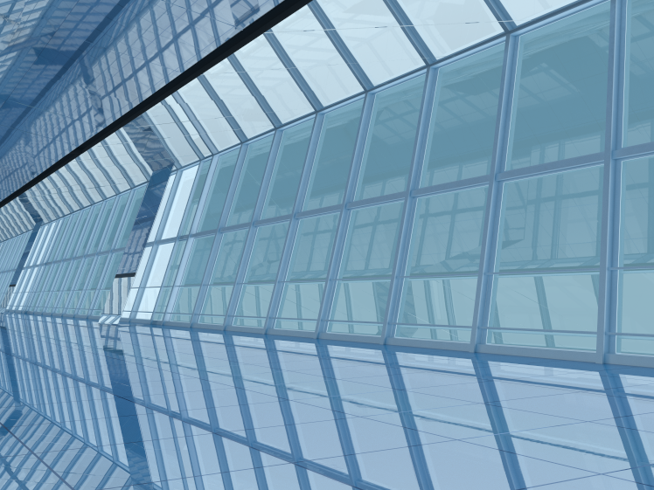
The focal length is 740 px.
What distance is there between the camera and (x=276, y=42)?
885cm

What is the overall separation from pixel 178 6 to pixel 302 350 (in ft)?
17.3

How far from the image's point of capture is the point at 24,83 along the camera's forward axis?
37.1ft

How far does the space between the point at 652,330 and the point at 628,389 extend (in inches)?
1938

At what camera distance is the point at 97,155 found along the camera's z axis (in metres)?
16.5

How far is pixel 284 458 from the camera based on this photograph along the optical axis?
4.14m

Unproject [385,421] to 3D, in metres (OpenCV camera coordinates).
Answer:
(0.35, 1.03, 5.18)

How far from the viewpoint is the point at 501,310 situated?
46.9m

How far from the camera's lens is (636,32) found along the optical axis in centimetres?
5349

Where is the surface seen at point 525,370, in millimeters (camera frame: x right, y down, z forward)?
(1927, 1142, 8004)

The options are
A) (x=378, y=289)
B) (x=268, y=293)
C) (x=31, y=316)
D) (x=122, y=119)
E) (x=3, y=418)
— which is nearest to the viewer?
(x=3, y=418)

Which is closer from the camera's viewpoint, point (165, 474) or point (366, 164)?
point (165, 474)

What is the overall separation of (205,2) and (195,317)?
1231 cm

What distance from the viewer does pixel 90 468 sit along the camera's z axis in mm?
3966

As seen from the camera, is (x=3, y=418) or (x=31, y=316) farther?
(x=31, y=316)

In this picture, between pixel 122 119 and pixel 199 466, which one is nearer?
pixel 199 466

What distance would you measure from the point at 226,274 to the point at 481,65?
2306 cm

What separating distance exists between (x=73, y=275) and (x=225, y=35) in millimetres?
48264

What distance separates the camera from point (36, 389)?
716cm

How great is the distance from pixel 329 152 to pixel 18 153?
27028 millimetres

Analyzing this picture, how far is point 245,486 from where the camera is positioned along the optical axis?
11.7ft

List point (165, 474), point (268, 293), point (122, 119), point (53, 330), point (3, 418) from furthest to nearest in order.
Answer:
1. point (268, 293)
2. point (53, 330)
3. point (122, 119)
4. point (3, 418)
5. point (165, 474)

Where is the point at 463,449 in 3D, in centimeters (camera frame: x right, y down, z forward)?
(69, 98, 429)
